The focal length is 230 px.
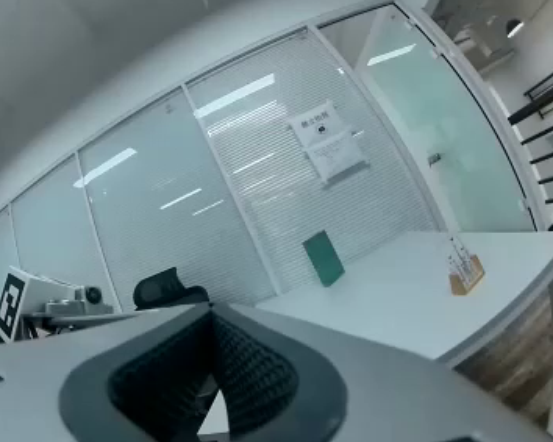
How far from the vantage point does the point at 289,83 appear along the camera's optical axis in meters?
1.522

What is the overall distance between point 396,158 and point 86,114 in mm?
2509

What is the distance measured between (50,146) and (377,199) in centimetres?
278.5

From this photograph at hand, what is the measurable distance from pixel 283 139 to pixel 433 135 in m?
1.504

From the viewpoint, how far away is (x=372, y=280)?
1.009 meters

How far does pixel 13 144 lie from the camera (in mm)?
1477

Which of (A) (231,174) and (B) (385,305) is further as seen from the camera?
(A) (231,174)

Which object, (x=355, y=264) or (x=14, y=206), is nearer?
(x=355, y=264)

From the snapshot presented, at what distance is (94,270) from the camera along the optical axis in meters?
1.460

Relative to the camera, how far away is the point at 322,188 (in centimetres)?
149.7

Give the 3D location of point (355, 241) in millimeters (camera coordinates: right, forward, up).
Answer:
(486, 1482, -128)

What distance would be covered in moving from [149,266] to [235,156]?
3.168 feet

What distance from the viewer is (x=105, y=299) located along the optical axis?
1451 mm

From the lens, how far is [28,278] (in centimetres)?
13.2

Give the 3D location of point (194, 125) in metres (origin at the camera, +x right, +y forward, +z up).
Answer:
(-0.562, 1.504, 0.675)

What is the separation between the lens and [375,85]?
1673mm
